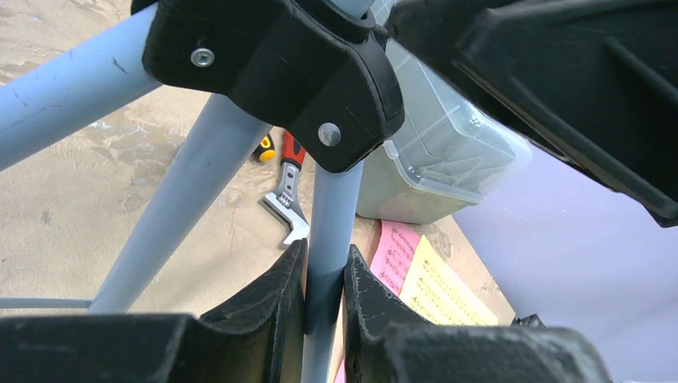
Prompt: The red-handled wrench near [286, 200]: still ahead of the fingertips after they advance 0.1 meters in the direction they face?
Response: yes

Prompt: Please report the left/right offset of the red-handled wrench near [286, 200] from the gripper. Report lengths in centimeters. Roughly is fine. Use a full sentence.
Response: Lining my fingers up with the red-handled wrench near [286, 200] takes a sideways move of 6 centimeters to the left.

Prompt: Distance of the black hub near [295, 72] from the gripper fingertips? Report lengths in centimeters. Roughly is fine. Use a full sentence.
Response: From the fingertips, the distance to the black hub near [295, 72] comes to 9 centimeters.

